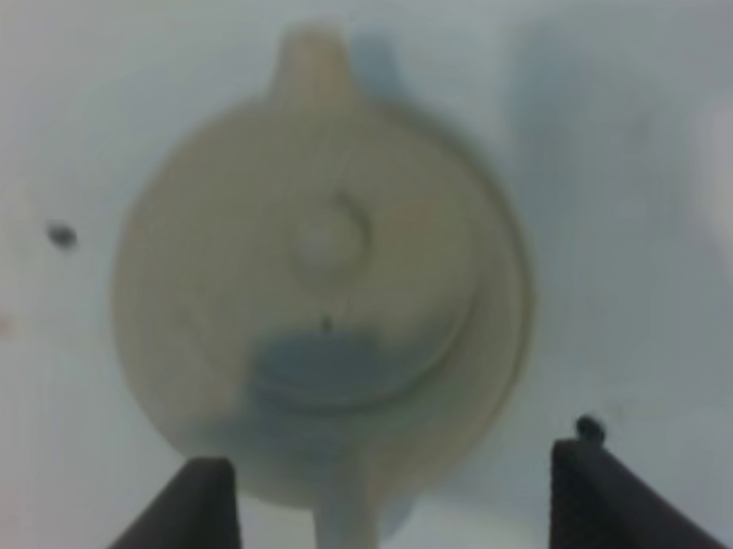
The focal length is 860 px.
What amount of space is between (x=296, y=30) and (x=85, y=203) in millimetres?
78

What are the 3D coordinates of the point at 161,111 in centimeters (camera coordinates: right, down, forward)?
(-5.8, -4.7, 24.6)

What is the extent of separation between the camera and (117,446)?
0.230 m

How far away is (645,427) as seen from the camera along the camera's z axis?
243 mm

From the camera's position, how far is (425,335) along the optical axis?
9.36 inches

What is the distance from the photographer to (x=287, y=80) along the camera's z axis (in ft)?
0.810

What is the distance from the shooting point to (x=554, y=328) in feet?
0.809

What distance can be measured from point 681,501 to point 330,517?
0.096 metres

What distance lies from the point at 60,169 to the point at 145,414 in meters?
0.073

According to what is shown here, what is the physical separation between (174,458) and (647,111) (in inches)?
6.70

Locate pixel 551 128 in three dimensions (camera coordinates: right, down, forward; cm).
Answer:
(5.5, -4.3, 25.9)

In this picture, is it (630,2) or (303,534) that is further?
(630,2)

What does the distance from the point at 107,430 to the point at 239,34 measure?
11.8 cm

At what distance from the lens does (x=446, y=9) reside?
261 mm

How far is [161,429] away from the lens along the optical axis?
23.0 cm

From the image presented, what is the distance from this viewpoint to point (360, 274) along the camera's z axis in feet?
0.778

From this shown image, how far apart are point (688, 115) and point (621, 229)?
0.042 m

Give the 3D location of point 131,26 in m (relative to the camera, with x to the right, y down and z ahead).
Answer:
(-0.068, -0.072, 0.251)

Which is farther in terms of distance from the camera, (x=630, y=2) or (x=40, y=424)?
(x=630, y=2)

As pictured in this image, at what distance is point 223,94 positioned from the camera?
0.815 ft
